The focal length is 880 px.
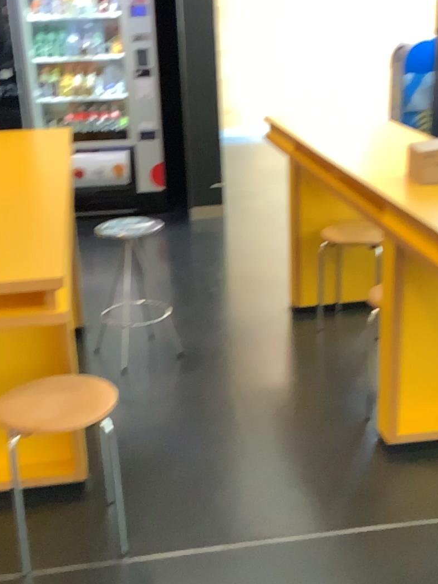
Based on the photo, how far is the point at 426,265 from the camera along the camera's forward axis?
290 cm

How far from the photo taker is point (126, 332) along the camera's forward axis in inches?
163

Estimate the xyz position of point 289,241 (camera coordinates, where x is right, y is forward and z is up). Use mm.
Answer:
(329, 4133, 238)

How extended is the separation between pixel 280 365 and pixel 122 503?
3.90ft

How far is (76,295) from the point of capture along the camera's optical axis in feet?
15.0

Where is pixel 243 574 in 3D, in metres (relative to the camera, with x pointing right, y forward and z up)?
(0.07, 2.43, -0.79)

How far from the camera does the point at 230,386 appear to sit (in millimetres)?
3580

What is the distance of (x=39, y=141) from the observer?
386 centimetres

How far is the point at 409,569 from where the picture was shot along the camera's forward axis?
2.42 m

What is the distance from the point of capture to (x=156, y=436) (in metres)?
3.20

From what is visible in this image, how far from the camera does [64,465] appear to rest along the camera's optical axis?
2.85 meters

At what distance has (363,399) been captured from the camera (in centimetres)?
345

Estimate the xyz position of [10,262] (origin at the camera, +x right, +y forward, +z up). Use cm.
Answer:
(-55, 229, 8)
